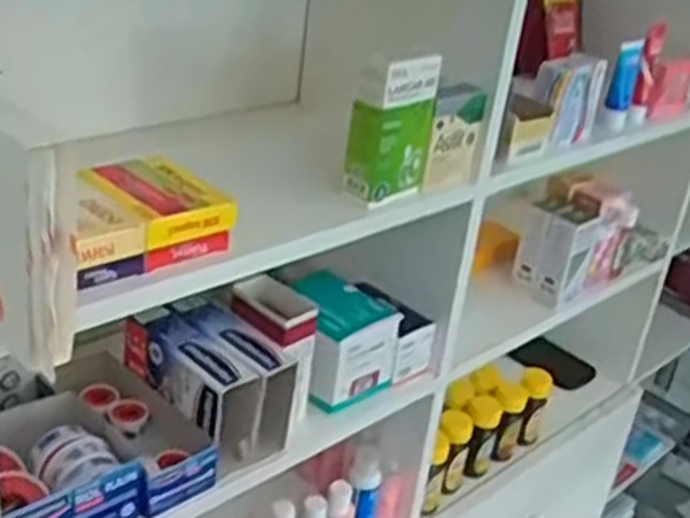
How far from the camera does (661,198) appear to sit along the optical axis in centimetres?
126.9

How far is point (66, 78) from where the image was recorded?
32.05 inches

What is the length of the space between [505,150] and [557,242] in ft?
0.73

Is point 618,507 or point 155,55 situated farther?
point 618,507

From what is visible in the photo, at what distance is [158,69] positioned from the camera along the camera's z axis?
0.88 meters

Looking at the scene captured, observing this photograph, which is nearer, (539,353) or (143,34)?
(143,34)

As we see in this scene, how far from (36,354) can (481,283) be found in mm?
787

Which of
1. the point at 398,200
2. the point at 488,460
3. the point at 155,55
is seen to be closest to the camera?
the point at 398,200

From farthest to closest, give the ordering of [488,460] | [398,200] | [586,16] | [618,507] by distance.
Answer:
[618,507] → [586,16] → [488,460] → [398,200]

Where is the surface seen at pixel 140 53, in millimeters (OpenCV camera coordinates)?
(-192, -193, 866)

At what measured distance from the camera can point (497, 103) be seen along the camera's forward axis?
32.85 inches

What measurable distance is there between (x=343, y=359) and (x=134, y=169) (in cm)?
28.1

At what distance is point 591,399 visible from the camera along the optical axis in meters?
1.42

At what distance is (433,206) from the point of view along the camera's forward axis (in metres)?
0.84

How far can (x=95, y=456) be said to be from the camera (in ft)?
2.30

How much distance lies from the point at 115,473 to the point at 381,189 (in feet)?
1.02

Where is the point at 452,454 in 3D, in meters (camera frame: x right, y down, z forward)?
(0.126, 0.228, 1.075)

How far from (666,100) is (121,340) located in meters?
0.73

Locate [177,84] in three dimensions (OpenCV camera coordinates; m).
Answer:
(-0.164, -0.171, 0.902)

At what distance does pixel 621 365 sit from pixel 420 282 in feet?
1.88

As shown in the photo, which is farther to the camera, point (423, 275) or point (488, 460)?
point (488, 460)

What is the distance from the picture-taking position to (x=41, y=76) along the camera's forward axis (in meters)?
0.80

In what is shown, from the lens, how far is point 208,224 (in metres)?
0.64
